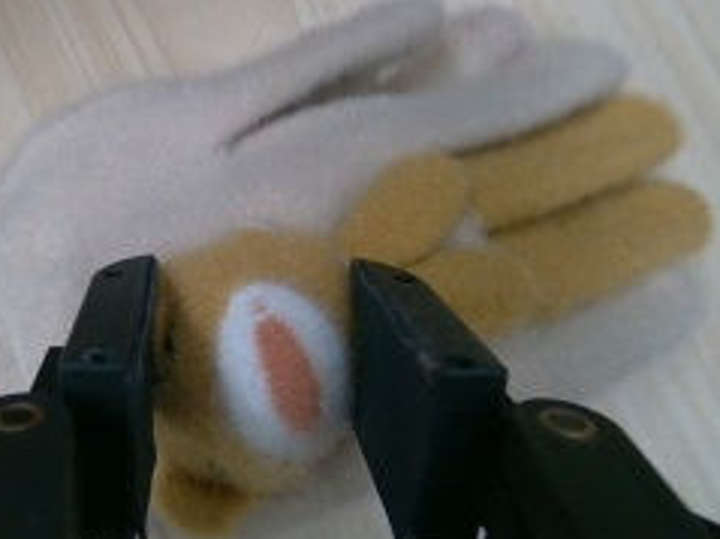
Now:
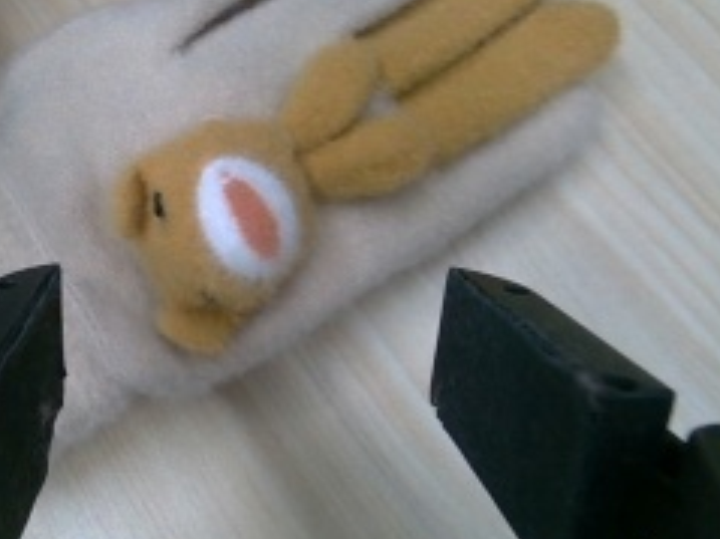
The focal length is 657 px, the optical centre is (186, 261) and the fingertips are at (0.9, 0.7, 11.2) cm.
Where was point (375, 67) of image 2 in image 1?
[466, 190]
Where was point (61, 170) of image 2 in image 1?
[60, 277]
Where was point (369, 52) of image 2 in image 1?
[459, 172]
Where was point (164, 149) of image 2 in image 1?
[187, 261]
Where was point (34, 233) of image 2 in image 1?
[19, 349]
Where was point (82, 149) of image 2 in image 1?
[89, 254]
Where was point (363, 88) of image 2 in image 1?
[449, 211]
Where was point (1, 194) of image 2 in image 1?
out of view
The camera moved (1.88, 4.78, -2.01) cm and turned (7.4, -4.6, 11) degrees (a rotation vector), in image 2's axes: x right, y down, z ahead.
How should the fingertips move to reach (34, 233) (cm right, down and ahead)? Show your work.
Same point in image 1: (19, 349)
Lens distortion: small
Corrected for the turn = (19, 349) rotated by (-7.4, 4.6, -11) degrees = (98, 461)
Shift in y = 461 - 233 = 228 px
Pixels from centre = 461 - 261 = 200 px
Depth = (focal length · move down - pixels from centre · move ahead) / shift = (657 · 4.78 - 200 · (-2.01)) / 228 = (3140.46 - (-402)) / 228 = 3542.46 / 228 = 15.5 cm
Right of the camera = (x - centre x) · depth / focal length = (34 - 186) · 15.5 / 657 = -3.6 cm
Down from the camera = (y - centre y) · depth / focal length = (233 - 261) · 15.5 / 657 = -0.7 cm
Offset = (right, down, depth) - fingertips = (-3.6, -0.7, 15.5) - (0.9, 0.7, 11.2) = (-4.5, -1.4, 4.3) cm
Between the fingers? no
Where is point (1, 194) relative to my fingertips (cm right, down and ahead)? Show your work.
Same point in image 1: out of view, so can't triangulate
Depth by eye ≈ 14.8 cm
Right of the camera = (x - centre x) · depth / focal length = (1 - 186) · 14.8 / 657 = -4.2 cm
Down from the camera = (y - centre y) · depth / focal length = (194 - 261) · 14.8 / 657 = -1.5 cm
Offset = (right, down, depth) - fingertips = (-4.2, -1.5, 14.8) - (0.9, 0.7, 11.2) = (-5.1, -2.2, 3.6) cm
Between the fingers? no
